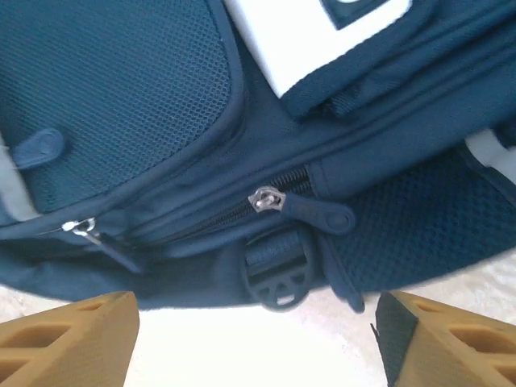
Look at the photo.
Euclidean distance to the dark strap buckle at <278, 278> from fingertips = 1.6 in.
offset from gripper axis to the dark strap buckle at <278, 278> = Right: 0.3 in and down: 0.8 in.
